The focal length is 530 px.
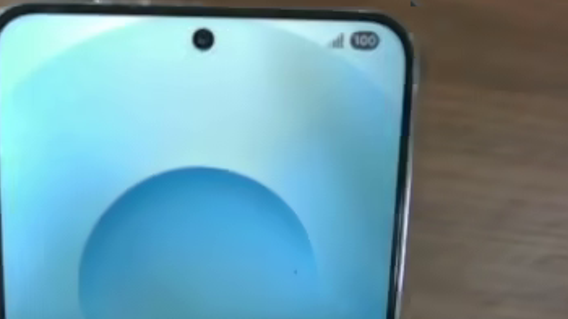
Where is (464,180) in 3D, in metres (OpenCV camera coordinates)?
(0.034, 0.004, 0.106)

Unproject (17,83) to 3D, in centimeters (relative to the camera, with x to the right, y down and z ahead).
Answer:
(-4.0, -1.2, 7.4)

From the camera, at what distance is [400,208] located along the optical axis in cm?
8.7

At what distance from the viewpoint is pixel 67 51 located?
7.5 centimetres

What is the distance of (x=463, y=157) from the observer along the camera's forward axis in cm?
10.5

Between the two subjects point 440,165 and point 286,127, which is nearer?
point 286,127

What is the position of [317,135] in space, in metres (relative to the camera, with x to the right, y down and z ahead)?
(0.005, -0.004, 0.083)

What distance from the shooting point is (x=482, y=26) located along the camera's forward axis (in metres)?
0.104

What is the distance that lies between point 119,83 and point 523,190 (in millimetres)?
79

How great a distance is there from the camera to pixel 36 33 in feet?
0.244

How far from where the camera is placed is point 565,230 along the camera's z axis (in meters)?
0.111

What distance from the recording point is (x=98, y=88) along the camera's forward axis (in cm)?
7.7

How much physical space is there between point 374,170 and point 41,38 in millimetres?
54

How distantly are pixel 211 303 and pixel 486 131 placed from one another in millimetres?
61

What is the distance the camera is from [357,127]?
8.4 cm

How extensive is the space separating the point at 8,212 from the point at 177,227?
1.03 inches

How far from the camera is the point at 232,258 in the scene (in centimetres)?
8.2

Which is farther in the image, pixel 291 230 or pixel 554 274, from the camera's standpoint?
pixel 554 274

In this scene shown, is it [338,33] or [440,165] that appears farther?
[440,165]

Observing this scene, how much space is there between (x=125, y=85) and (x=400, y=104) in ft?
0.138

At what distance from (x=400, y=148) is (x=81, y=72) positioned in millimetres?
50
